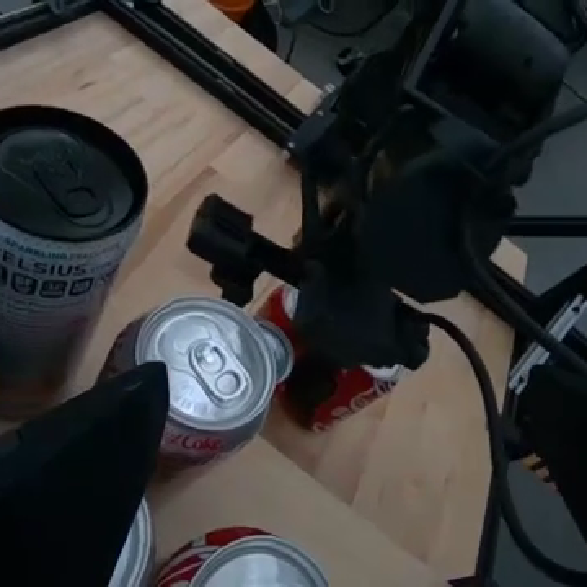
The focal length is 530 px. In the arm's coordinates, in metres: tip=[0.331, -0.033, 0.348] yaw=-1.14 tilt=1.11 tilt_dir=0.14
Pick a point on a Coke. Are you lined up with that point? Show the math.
Coke: at (196, 375)
Going straight down, the gripper lands: below the picture
Error right in the picture: about -0.009 m
Error up in the picture: about 0.043 m
Picture right, in the arm's axes = (cos(yaw), sin(yaw)) = (cos(-1.14), sin(-1.14)) = (0.418, -0.909)
Picture up, in the arm's axes = (-sin(yaw), cos(yaw)) = (0.909, 0.418)
Move = error right * picture right + error up * picture up = -0.009 * (0.418, -0.909) + 0.043 * (0.909, 0.418) = (0.035, 0.026) m
Goal = tip + move = (0.331, -0.033) + (0.035, 0.026) = (0.366, -0.007) m
Length of the move = sqrt(0.035^2 + 0.026^2) = 0.044 m
Lined up (within 0.02 m)? 0.044 >= 0.02, so no
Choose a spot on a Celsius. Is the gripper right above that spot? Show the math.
Celsius: at (49, 212)
Going straight down, the gripper lands: below the picture
Error right in the picture: about -0.071 m
Error up in the picture: about 0.064 m
Picture right, in the arm's axes = (cos(yaw), sin(yaw)) = (cos(-1.14), sin(-1.14)) = (0.418, -0.909)
Picture up, in the arm's axes = (-sin(yaw), cos(yaw)) = (0.909, 0.418)
Move = error right * picture right + error up * picture up = -0.071 * (0.418, -0.909) + 0.064 * (0.909, 0.418) = (0.028, 0.091) m
Goal = tip + move = (0.331, -0.033) + (0.028, 0.091) = (0.359, 0.058) m
Length of the move = sqrt(0.028^2 + 0.091^2) = 0.095 m
Lined up (within 0.02 m)? 0.095 >= 0.02, so no
